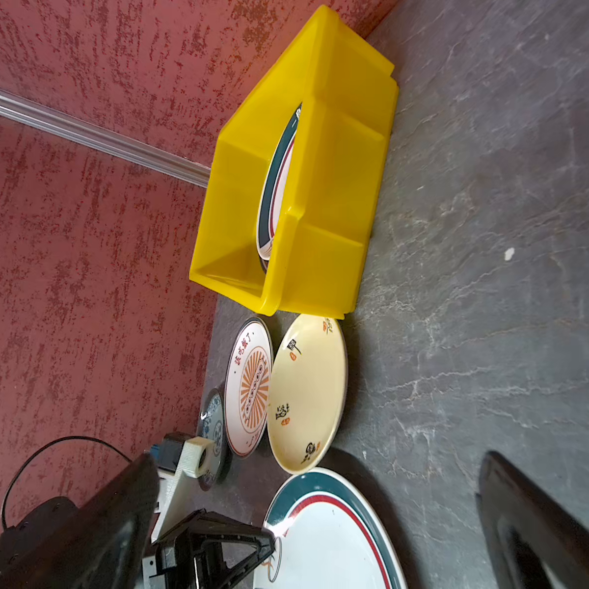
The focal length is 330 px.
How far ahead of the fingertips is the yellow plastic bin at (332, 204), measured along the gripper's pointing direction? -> Around 221 millimeters forward.
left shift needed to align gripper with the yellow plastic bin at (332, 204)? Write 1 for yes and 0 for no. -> 0
